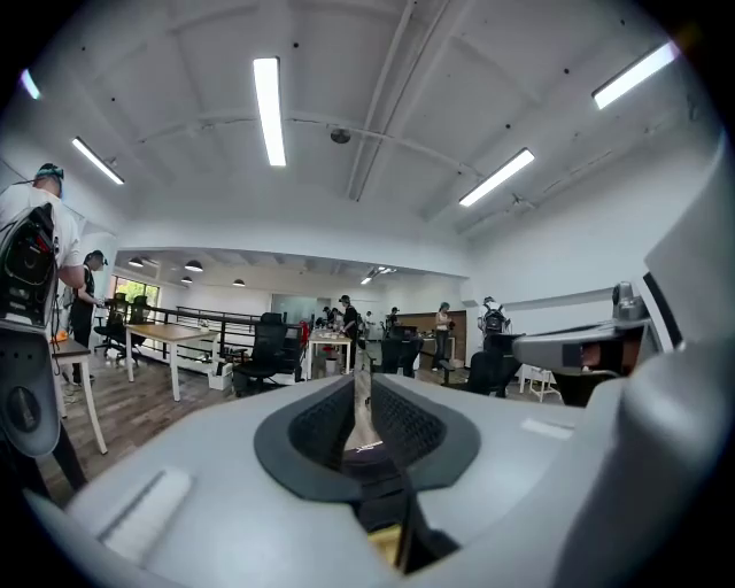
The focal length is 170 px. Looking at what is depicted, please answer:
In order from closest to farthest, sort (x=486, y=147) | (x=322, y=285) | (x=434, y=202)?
(x=486, y=147) < (x=434, y=202) < (x=322, y=285)

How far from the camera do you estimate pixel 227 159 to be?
7.150 feet

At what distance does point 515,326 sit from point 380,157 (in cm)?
398.3

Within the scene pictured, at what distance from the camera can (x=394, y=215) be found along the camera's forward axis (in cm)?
351.0

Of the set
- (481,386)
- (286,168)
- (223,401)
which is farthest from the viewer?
(286,168)

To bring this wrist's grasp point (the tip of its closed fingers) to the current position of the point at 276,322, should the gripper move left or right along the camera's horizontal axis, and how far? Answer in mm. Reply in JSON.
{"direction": "left", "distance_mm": 1357}

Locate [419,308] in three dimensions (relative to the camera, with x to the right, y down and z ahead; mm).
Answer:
(1904, 580, 5807)

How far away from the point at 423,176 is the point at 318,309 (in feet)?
15.011

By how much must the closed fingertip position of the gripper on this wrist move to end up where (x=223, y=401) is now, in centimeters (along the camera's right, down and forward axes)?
(-178.7, 133.4, 148.9)

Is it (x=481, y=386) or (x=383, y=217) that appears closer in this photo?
(x=481, y=386)

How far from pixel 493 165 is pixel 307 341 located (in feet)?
15.258

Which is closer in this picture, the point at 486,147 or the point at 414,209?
the point at 486,147

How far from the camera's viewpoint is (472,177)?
7.903 feet

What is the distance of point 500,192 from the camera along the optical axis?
2.429m

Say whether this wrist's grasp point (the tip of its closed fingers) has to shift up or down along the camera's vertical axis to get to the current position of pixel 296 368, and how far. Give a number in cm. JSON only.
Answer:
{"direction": "down", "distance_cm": 121.4}

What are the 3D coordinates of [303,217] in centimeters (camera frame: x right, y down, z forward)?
(-113.1, -138.0, 298.2)

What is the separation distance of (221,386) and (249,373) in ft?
2.256

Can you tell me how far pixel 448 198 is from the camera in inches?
119.88

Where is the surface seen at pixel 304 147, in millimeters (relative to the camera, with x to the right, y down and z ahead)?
(-955, -2312, 2218)

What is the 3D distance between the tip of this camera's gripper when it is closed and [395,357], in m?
2.108

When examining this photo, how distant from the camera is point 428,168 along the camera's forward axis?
96.62 inches

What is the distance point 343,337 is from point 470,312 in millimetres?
3047

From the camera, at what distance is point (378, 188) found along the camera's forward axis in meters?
3.093

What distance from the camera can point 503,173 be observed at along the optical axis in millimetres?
1591

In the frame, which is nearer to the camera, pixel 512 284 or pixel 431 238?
pixel 512 284

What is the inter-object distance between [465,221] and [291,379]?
488.7 cm

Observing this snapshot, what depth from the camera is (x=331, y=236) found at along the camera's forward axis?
10.069ft
